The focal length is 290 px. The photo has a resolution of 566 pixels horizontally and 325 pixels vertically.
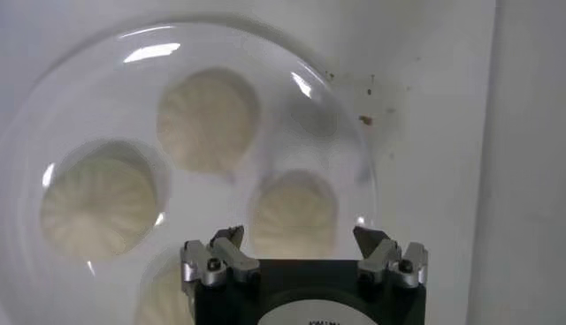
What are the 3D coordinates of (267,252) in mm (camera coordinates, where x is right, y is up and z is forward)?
(-18, -84, 276)

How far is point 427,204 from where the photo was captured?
0.315 m

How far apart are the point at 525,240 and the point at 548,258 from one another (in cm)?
3.4

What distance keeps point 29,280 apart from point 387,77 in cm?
36.7

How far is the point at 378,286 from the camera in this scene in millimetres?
147

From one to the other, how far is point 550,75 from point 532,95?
35 millimetres

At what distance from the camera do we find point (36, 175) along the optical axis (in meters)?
0.223

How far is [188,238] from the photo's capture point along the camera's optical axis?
26.0 centimetres

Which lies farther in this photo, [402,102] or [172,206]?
[402,102]

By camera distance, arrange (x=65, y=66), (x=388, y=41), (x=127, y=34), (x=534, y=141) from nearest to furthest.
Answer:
(x=65, y=66) → (x=127, y=34) → (x=388, y=41) → (x=534, y=141)

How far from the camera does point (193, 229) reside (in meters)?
0.261

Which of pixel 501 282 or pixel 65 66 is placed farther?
pixel 501 282

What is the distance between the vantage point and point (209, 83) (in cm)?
25.3

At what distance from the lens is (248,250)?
272 mm

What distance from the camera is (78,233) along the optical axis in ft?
0.782

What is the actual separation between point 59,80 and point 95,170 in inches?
2.89

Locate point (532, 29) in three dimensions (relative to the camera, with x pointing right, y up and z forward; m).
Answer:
(0.289, 0.158, 0.338)

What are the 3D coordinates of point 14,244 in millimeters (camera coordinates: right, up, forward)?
(-209, -62, 221)

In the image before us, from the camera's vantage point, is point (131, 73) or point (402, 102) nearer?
point (131, 73)

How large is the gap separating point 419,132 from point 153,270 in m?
0.297

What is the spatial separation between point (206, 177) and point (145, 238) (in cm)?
7.4

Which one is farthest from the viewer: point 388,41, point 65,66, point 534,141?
point 534,141

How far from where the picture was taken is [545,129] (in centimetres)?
33.6
